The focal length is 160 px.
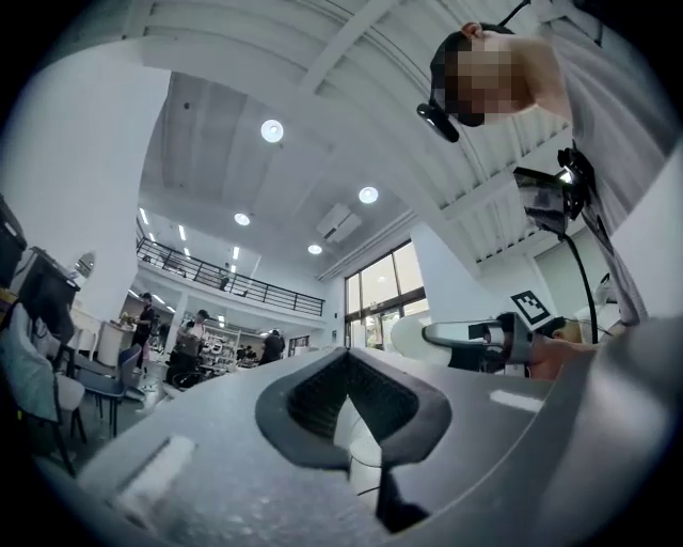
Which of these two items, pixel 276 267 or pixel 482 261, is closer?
pixel 482 261

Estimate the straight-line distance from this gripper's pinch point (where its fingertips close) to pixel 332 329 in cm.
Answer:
637.0

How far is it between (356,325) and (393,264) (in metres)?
2.390

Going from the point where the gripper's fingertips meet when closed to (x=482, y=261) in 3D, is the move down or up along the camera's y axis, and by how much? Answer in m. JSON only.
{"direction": "up", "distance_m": 0.224}

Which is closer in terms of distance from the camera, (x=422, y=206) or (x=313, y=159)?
(x=422, y=206)

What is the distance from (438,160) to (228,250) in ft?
25.895

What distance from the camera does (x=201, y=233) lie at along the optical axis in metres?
5.259

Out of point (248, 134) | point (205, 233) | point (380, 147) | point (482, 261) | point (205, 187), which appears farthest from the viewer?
point (205, 233)

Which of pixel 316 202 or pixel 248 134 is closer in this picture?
pixel 248 134

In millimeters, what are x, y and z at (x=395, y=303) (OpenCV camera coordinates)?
(1534, 1021, 4605)

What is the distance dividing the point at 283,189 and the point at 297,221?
135.6 centimetres

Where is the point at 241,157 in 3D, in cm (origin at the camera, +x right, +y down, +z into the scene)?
(-314.4, -346.0, 389.3)

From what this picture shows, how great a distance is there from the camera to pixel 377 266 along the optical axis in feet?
19.098

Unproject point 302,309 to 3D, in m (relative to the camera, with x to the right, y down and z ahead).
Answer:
(-1.702, 1.646, 6.458)

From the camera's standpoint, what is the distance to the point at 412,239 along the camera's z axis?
4.532 m

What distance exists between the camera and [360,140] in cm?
107.3

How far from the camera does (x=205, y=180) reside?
425.7 cm

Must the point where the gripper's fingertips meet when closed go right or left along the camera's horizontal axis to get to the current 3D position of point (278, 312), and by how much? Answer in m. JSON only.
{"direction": "left", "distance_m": 2.413}

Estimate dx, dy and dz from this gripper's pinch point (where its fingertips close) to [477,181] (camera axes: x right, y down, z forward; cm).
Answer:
(149.5, -104.9, 125.6)

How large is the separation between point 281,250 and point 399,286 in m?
5.153

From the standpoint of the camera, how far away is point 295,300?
246.41 inches

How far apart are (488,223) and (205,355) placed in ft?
24.130

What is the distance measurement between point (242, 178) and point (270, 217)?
1.741 meters

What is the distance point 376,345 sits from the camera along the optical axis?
15.219 ft

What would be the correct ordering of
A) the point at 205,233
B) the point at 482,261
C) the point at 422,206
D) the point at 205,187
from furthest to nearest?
the point at 205,233
the point at 205,187
the point at 482,261
the point at 422,206

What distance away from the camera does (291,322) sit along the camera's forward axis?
5.778m

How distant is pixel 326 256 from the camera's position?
7336 mm
